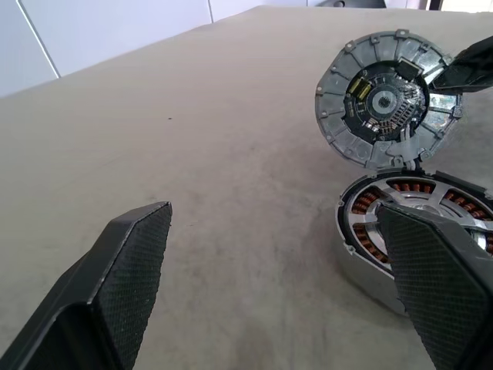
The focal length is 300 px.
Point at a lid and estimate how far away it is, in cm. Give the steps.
Pixel: (380, 116)
Edges: (348, 159), (429, 42)
Size in the image = sqrt((429 - 348)**2 + (159 - 42)**2) = 142 px
Actual size ~ 8.0 cm
Depth = focal length * actual size / size in the image = 300 * 8.0 / 142 = 16.9 cm
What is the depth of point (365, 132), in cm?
18.8
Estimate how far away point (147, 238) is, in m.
0.08
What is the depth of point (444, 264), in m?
0.07
